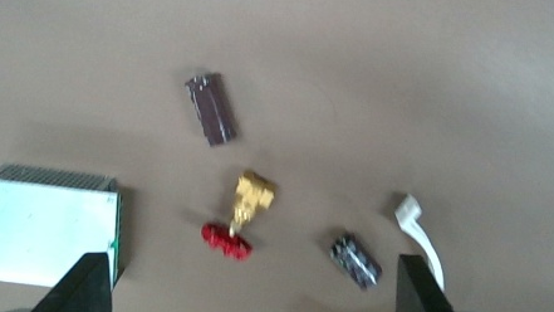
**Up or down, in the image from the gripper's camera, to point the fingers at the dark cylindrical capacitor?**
Up.

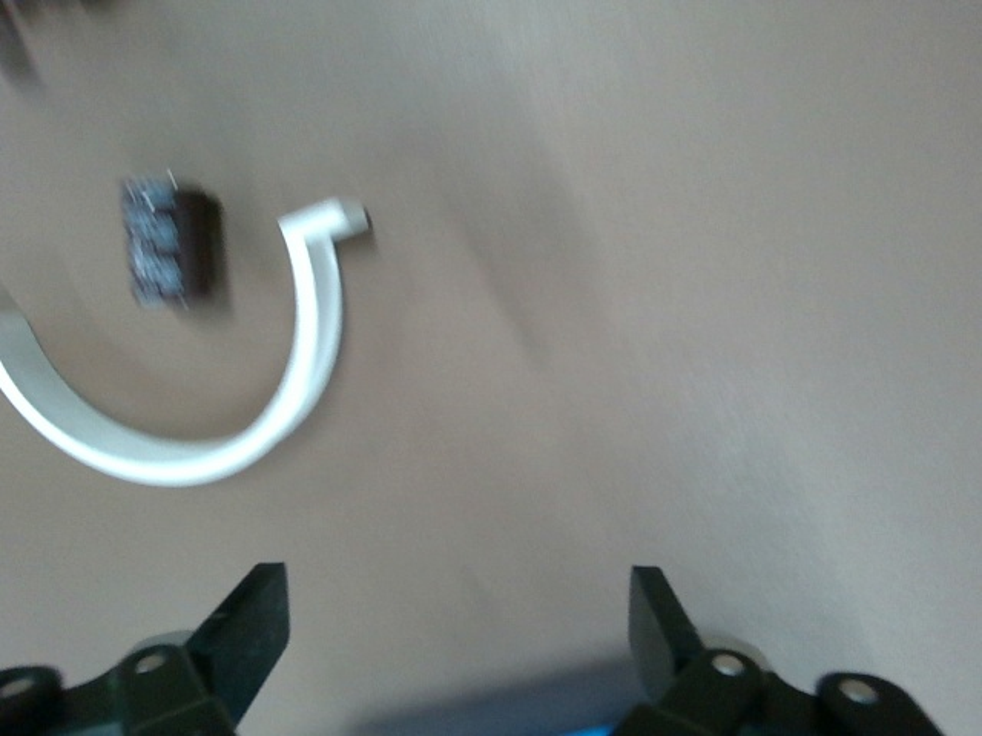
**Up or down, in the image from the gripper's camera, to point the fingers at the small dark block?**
Up.

